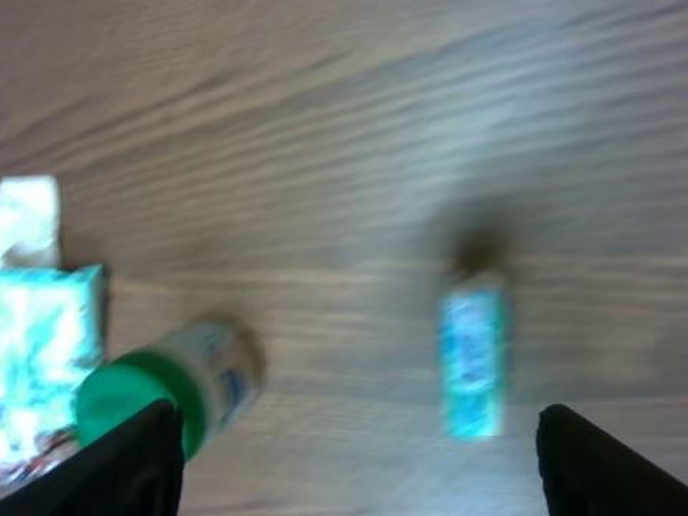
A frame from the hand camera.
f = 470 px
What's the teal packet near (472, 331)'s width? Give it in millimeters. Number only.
29
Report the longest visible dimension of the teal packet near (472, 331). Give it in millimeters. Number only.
85
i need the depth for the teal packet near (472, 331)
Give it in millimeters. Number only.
208
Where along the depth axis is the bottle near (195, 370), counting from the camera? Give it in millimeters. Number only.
243
